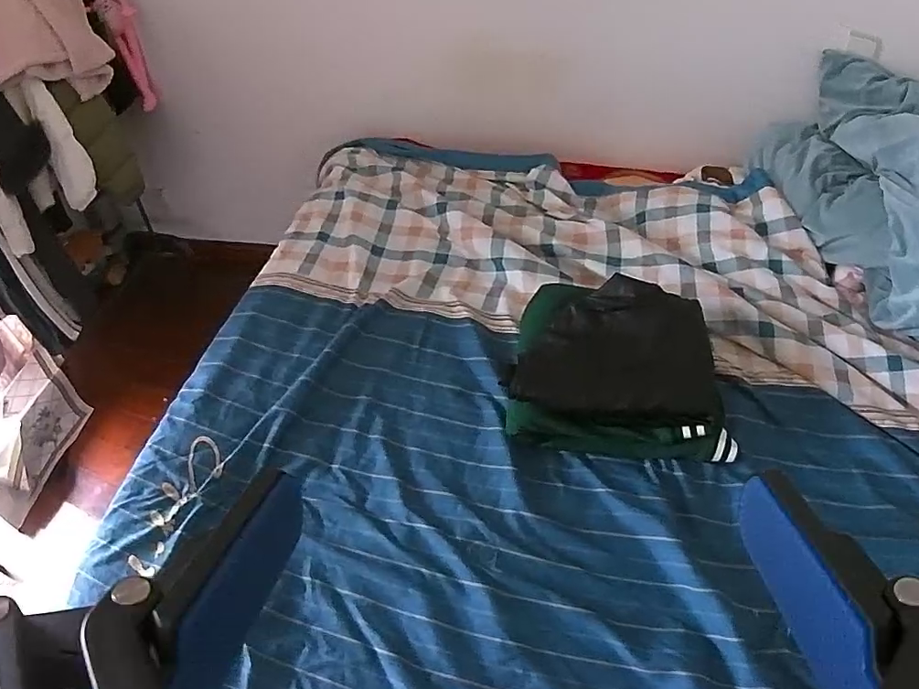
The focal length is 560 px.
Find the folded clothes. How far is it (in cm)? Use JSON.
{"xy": [618, 372], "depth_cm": 81.3}
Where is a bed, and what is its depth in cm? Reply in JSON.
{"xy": [513, 651], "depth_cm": 61.2}
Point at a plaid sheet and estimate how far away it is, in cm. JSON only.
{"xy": [513, 240], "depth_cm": 117.2}
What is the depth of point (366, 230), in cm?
119.0
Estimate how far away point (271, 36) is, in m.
1.291
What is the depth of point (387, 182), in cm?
130.0
